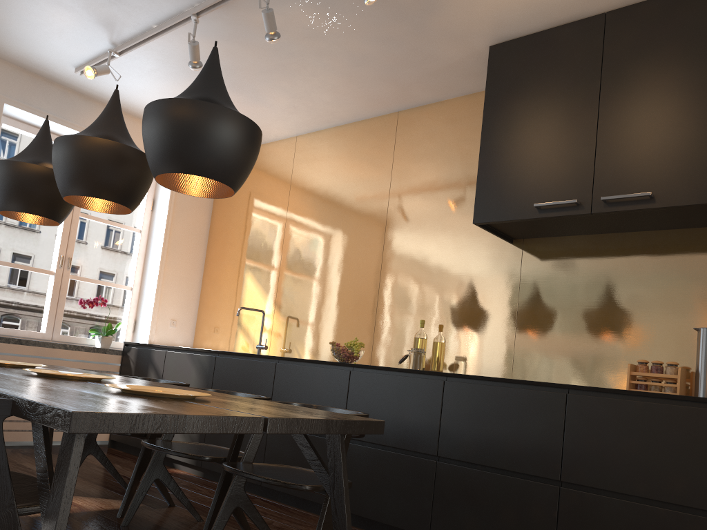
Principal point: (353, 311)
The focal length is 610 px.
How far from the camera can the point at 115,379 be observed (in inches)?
112

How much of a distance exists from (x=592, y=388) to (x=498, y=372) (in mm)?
1069

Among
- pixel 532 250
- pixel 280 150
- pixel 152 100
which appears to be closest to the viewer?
pixel 532 250

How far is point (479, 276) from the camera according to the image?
12.7ft

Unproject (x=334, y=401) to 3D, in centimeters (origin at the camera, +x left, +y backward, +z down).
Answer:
(11, -354, 53)

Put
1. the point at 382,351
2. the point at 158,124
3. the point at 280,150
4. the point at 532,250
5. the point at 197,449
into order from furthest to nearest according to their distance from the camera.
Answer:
the point at 280,150 → the point at 382,351 → the point at 532,250 → the point at 197,449 → the point at 158,124

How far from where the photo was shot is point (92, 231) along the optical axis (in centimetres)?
4966

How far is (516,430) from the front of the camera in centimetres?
281

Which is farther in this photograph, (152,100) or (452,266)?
(152,100)

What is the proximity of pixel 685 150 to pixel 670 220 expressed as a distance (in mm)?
401

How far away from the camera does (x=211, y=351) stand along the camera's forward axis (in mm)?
4355

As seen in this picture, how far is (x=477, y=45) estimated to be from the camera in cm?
353

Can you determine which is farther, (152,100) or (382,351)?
(152,100)

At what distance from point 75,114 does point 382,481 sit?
3760mm

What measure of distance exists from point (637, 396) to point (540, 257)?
1.28m

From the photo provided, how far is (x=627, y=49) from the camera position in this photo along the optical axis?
2985mm

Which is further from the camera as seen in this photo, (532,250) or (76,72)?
(76,72)

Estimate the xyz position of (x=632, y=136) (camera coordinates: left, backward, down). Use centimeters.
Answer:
(-133, -290, -83)

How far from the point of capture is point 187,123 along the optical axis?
196cm

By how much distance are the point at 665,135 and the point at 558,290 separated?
1022mm

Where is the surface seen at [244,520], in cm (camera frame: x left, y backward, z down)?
(49, -277, 95)

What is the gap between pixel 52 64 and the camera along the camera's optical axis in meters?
4.39

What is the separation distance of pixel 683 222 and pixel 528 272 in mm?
882
